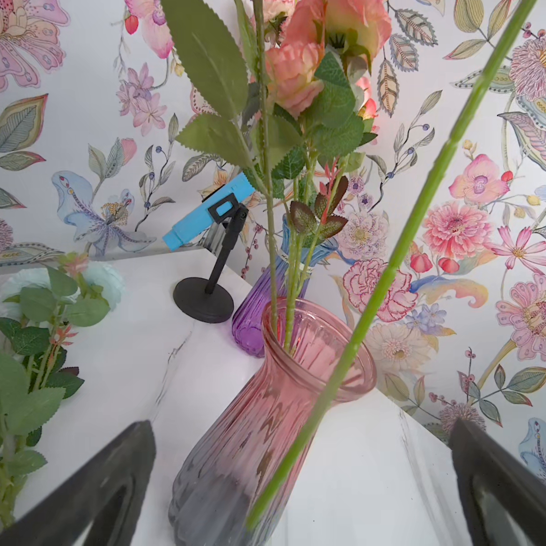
### How far to go forward till I'm level with the pink vase located at (233,461)? Tell me briefly.
9.0 cm from the fingertips.

### how far left-right is the pink vase located at (233,461) relative to the hand
Tell me briefly.
Best guess: 5.6 cm left.

### To aim straight at the pink vase located at (233,461), how far up or down in the end effector's frame should the gripper travel? Tell me briefly.
Moving 15.2 cm down aligns it.

